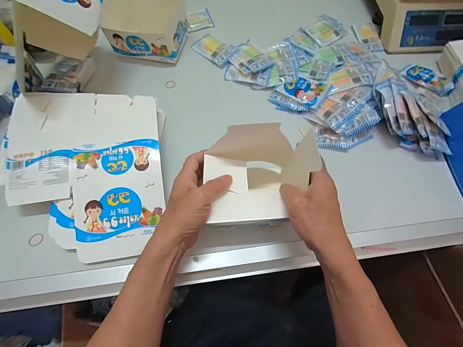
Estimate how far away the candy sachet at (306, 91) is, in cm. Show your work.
Edge pixels: (278, 85), (319, 108)
Actual size ≈ 9.7 cm
Apparent size = √((319 - 278)² + (108 - 85)²) = 47 px
Focal length ≈ 240 px
Depth = focal length · actual size / apparent size = 240 · 9.7 / 47 = 49.5 cm
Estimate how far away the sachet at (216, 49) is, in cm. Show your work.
Edge pixels: (195, 42), (228, 61)
Actual size ≈ 8.7 cm
Apparent size = √((228 - 195)² + (61 - 42)²) = 38 px
Depth = focal length · actual size / apparent size = 240 · 8.7 / 38 = 54.9 cm
